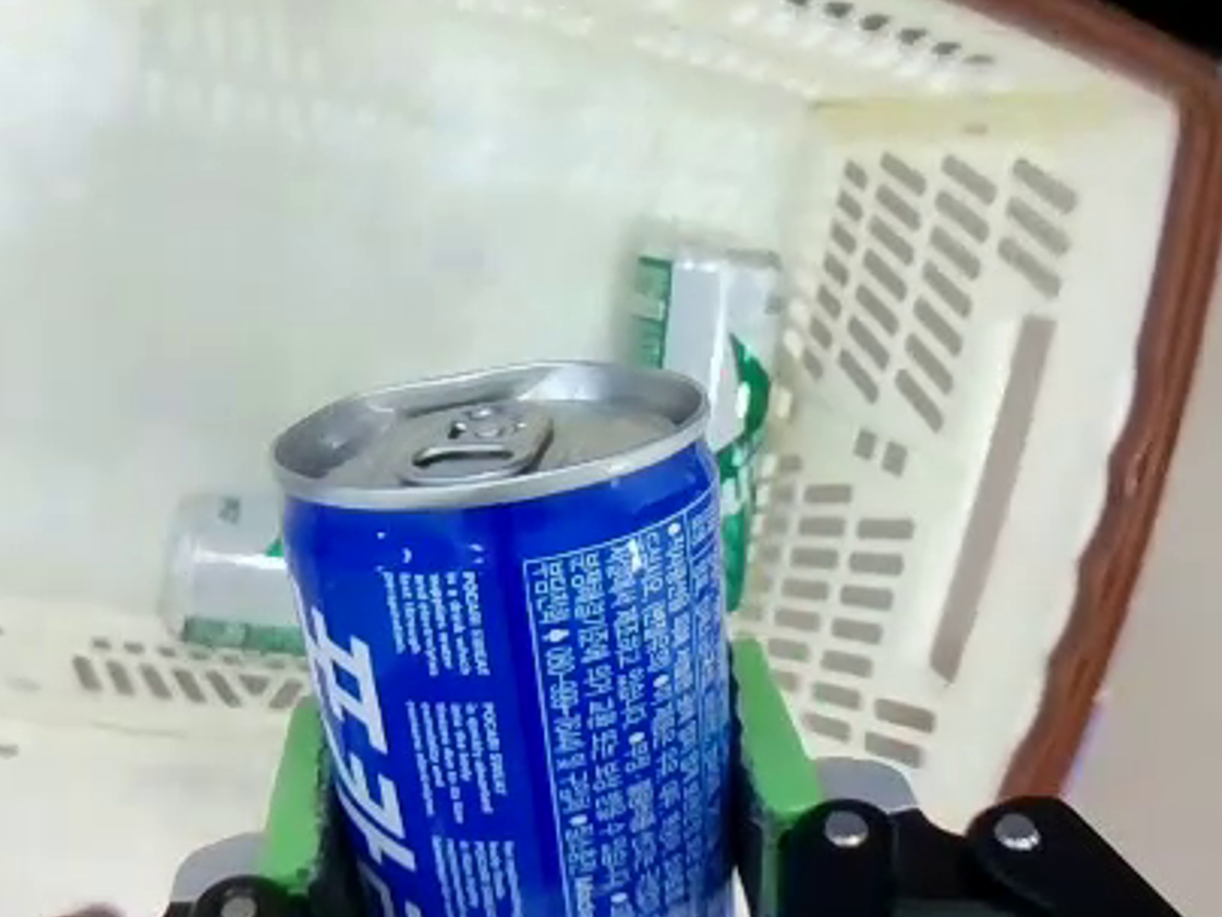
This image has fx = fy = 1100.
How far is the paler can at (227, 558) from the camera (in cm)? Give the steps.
True size ≈ 5.5 cm
Opposite edges: (225, 493), (232, 647)
Size in pixels = √((232 − 225)² + (647 − 493)²) = 154 px
Distance = focal length × true size ÷ size in pixels = 1100 × 5.5 ÷ 154 = 39.3 cm
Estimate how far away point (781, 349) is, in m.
0.41
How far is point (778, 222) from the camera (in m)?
0.41
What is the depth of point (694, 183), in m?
0.40
